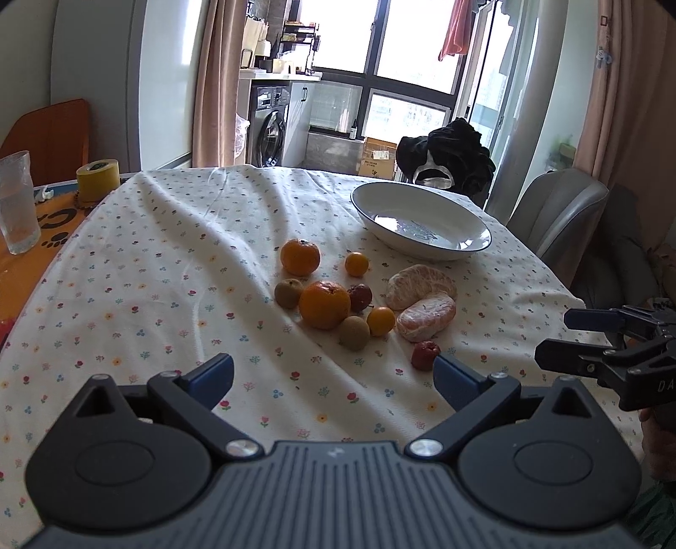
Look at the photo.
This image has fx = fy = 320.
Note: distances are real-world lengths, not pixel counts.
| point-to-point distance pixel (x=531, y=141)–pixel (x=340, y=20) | 2.185 meters |
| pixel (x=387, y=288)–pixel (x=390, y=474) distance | 0.260 meters |
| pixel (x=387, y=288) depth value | 0.305 meters |
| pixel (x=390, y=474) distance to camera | 0.051 meters |
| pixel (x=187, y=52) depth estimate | 0.814 meters |
